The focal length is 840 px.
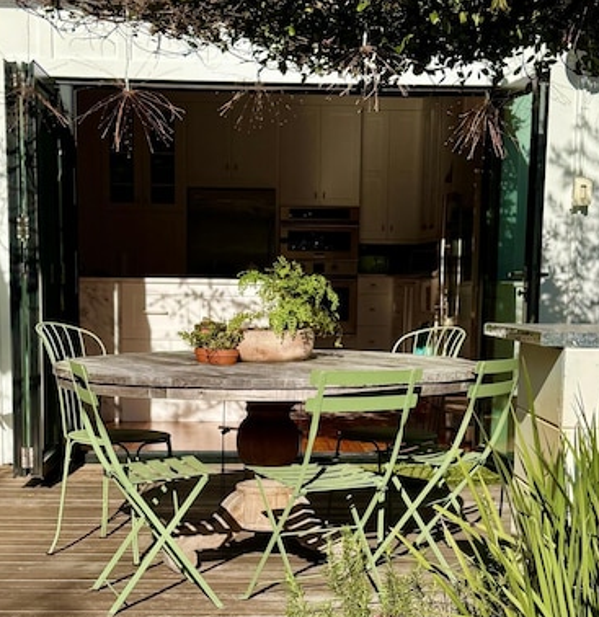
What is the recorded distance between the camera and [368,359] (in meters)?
3.97

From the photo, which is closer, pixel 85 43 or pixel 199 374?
pixel 199 374

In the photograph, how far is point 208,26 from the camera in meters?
3.64

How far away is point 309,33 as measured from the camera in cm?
341

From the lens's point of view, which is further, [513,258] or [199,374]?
[513,258]

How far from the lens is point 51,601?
307 cm

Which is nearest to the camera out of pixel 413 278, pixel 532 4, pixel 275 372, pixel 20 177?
pixel 532 4

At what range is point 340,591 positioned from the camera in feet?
7.02

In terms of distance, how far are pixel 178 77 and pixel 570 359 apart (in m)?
3.21

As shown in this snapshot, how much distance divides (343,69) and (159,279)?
324 cm

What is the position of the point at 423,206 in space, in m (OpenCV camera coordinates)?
(1.22, -1.01, 8.23)

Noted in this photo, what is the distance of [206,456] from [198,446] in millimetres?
317

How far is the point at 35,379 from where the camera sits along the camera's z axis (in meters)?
4.63

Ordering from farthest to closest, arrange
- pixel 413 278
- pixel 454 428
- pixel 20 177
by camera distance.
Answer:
pixel 413 278
pixel 454 428
pixel 20 177

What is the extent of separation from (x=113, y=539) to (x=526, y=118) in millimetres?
3191

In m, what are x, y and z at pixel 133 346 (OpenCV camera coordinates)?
(-1.27, 0.29, 6.41)

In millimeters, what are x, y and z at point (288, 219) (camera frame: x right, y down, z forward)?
(-118, -919, 8604)

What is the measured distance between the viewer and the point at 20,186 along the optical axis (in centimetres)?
460

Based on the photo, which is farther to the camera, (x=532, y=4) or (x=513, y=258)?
(x=513, y=258)

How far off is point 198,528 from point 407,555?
0.92 meters

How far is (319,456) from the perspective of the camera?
444 centimetres

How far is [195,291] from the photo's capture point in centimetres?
630
